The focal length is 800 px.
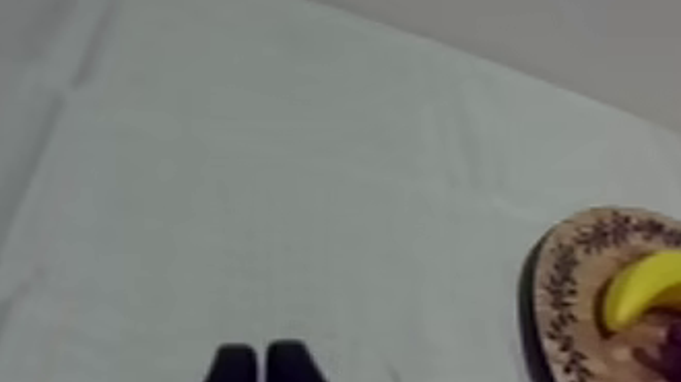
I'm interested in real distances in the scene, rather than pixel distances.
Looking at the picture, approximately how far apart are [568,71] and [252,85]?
32.2 centimetres

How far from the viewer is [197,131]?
478 mm

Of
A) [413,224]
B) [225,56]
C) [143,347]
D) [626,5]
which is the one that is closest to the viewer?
[143,347]

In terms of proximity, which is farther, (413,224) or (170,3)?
(170,3)

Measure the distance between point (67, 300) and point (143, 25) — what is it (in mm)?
266

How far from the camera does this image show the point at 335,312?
402mm

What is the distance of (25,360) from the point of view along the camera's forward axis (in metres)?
0.314

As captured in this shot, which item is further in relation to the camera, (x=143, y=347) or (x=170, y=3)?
(x=170, y=3)

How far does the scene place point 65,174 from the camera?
0.411 m

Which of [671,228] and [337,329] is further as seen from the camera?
[671,228]

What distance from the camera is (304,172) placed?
481mm

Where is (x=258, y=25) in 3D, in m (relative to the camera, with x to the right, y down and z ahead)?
(-0.062, -0.127, 0.606)

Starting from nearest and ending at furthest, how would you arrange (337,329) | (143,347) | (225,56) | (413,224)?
(143,347) < (337,329) < (413,224) < (225,56)

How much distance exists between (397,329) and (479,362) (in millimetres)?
47

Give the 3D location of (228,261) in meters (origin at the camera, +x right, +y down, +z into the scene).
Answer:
(-0.057, 0.036, 0.401)

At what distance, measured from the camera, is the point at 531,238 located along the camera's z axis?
506 mm

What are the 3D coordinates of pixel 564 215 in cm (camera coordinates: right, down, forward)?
(15.6, 1.7, 54.2)

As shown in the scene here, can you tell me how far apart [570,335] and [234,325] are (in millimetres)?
185

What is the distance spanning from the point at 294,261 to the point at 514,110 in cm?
29.7

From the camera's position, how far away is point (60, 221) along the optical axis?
38.4 cm

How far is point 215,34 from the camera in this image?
0.576 m

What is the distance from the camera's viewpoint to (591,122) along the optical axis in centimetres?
67.7

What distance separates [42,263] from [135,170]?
9.1 centimetres
